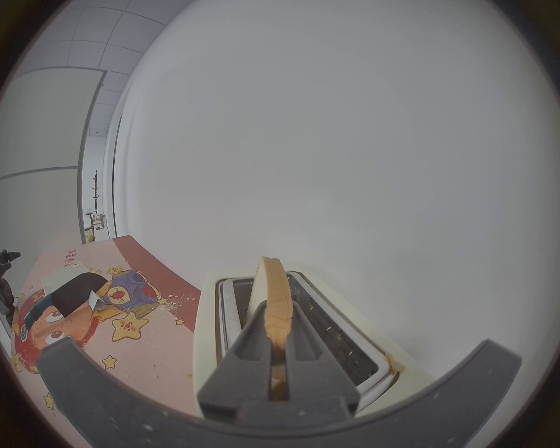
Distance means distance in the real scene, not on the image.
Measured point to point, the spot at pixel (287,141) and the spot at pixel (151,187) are 52.7 centimetres apart.
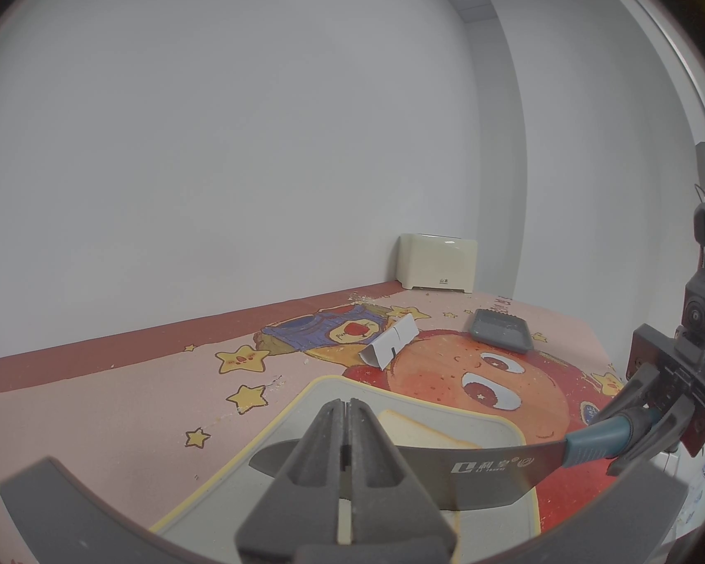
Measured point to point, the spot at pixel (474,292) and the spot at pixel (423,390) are 54.0 centimetres apart.
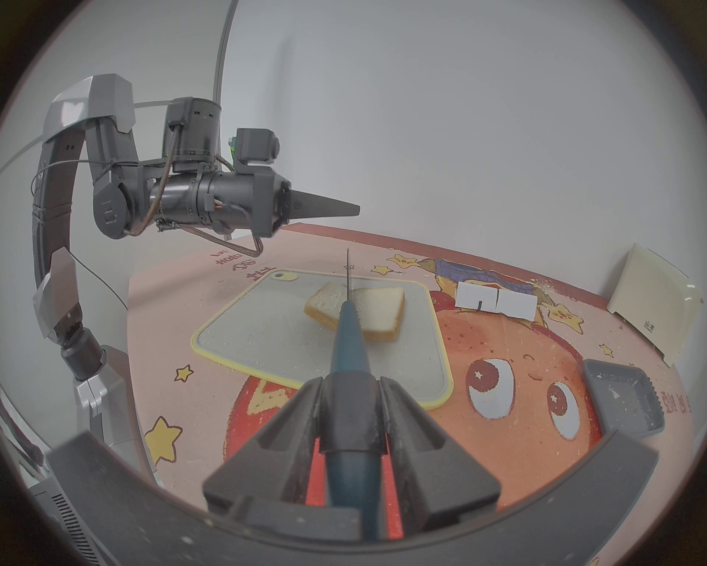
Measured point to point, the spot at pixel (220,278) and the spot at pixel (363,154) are 48.8 centimetres apart.
